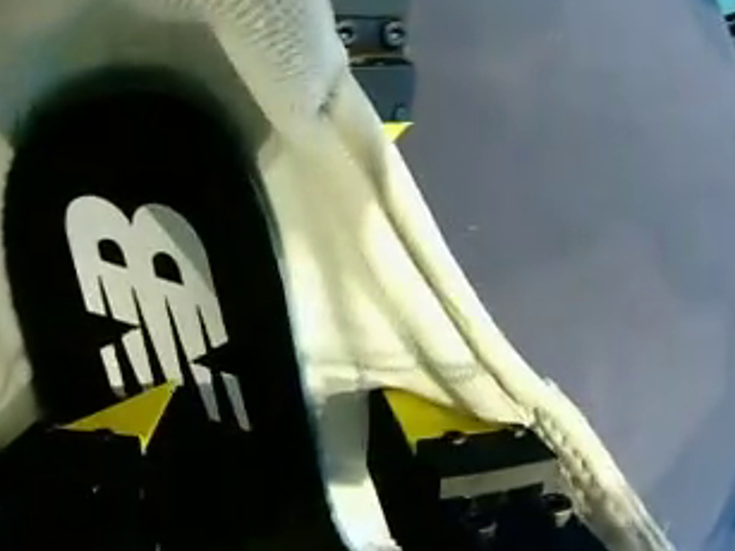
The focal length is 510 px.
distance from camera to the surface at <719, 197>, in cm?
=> Roughly 25.8cm.
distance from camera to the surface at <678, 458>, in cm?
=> Roughly 24.4cm.
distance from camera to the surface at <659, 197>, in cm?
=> Roughly 22.7cm.
